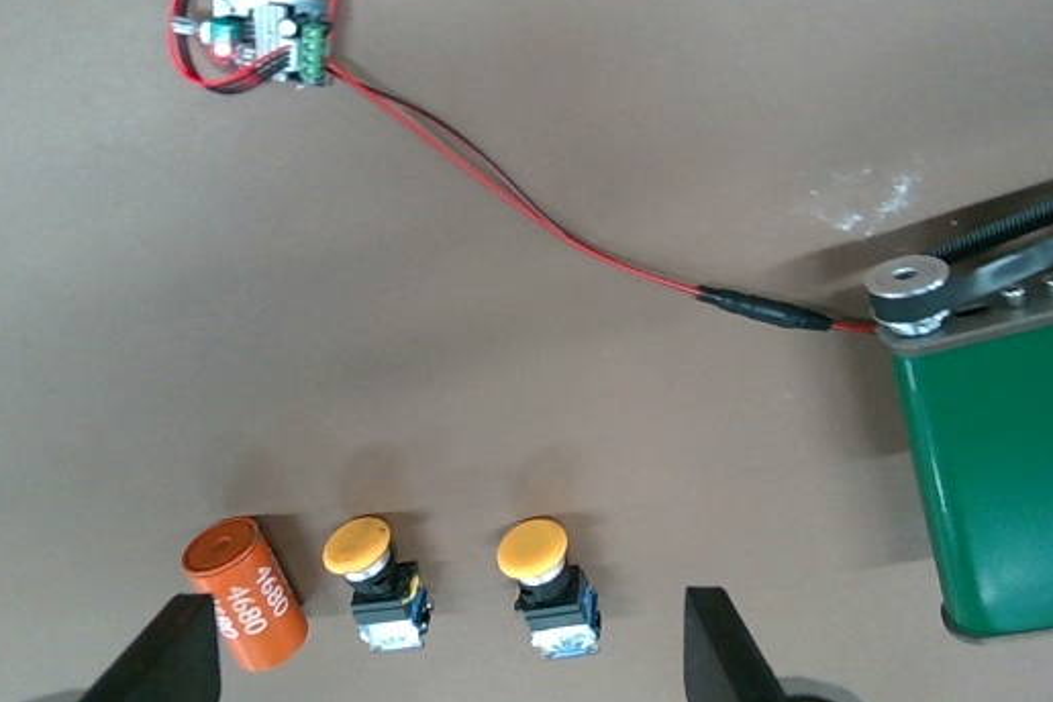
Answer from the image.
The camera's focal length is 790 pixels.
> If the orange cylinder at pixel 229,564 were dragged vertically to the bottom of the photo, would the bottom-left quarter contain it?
Yes.
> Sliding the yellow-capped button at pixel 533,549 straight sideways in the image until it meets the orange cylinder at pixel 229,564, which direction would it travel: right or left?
Left.
